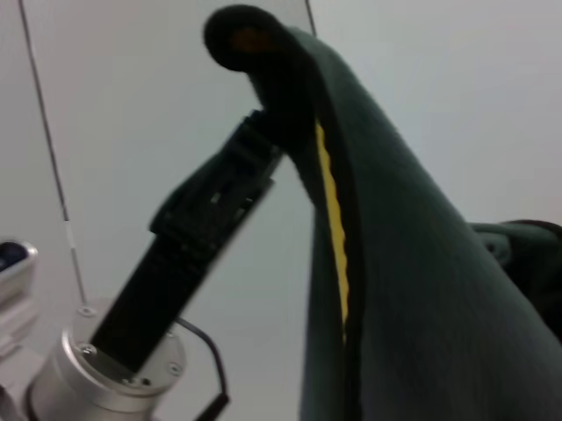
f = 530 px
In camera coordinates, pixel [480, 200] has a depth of 61 centimetres.
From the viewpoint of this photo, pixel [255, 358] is 72 centimetres away.
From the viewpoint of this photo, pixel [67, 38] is 68 centimetres away.
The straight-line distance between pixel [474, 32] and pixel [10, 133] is 55 centimetres.
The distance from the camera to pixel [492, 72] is 59 centimetres.
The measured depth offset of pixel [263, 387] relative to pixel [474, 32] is 13 centimetres.
